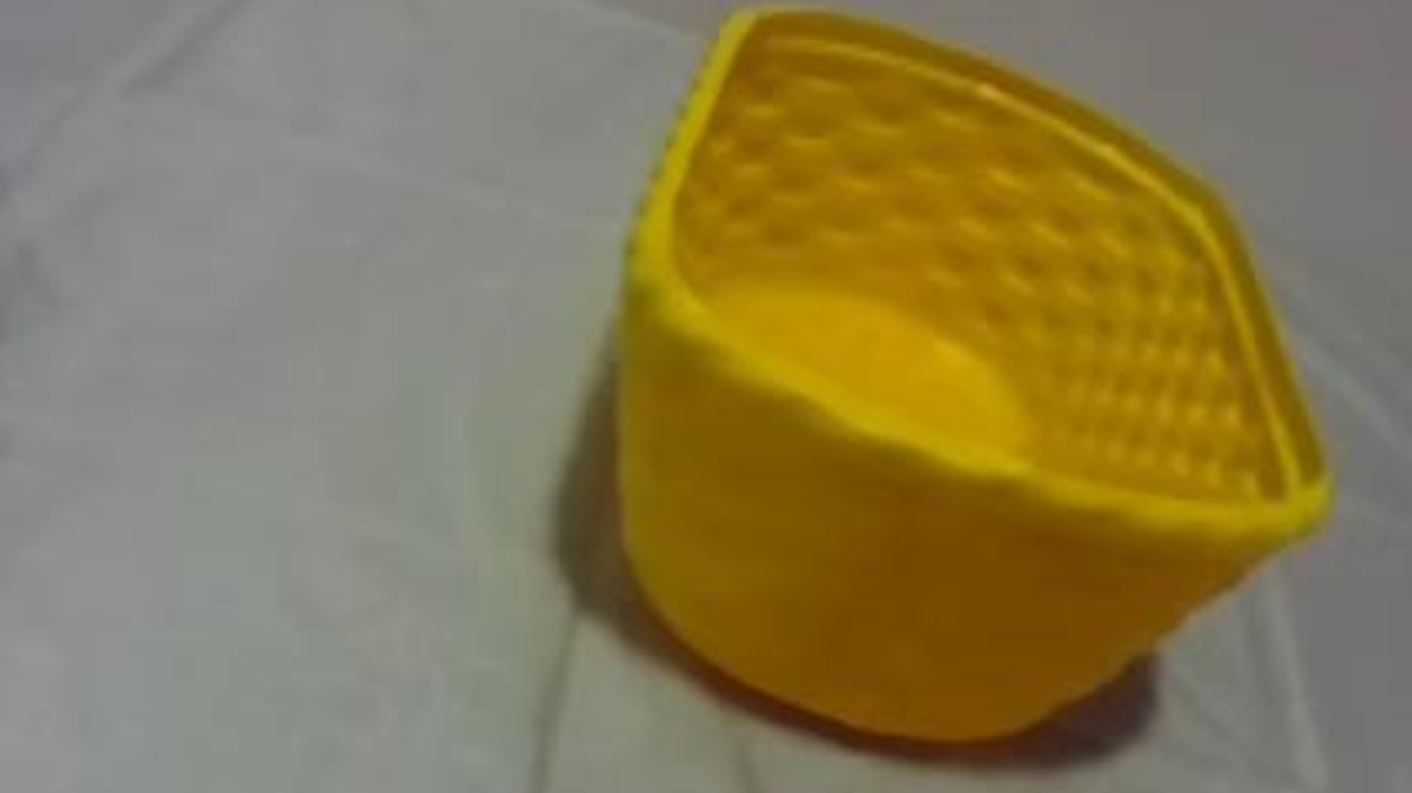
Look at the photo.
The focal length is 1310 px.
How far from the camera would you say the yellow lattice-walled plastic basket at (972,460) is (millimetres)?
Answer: That's 238 mm.
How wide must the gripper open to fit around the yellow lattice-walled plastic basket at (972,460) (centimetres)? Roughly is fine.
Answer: Probably around 14 cm.
